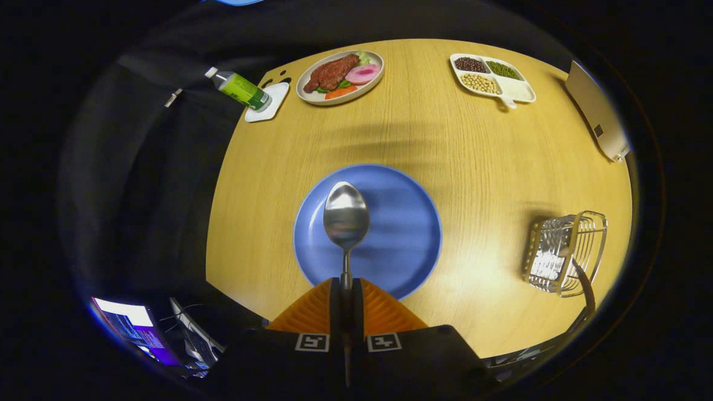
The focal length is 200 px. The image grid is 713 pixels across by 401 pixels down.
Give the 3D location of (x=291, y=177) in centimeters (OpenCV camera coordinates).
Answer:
(-12.0, -4.8, 35.3)

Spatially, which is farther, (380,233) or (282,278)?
(282,278)

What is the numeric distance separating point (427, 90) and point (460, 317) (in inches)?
16.73

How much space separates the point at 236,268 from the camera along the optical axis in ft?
1.187

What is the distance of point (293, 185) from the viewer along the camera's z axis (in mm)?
347

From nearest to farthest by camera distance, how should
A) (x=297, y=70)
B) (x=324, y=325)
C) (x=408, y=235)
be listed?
(x=324, y=325) < (x=408, y=235) < (x=297, y=70)

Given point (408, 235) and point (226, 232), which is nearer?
point (408, 235)

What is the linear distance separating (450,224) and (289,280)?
0.915 ft

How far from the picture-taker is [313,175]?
33.6 cm

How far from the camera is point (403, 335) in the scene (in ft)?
0.206

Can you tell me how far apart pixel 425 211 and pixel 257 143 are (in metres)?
0.409

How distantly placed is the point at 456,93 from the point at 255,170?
444 millimetres

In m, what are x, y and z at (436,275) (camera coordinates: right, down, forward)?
(0.107, 0.114, 0.233)

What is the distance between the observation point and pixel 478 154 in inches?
9.52

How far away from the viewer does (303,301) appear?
10.1 cm

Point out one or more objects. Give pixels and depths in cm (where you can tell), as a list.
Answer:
- spoon (346, 220): 14.6 cm
- blue plate (405, 220): 25.5 cm
- wire cutlery holder (565, 252)

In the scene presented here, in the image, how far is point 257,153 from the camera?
1.349 ft

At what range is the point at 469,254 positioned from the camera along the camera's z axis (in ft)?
0.728
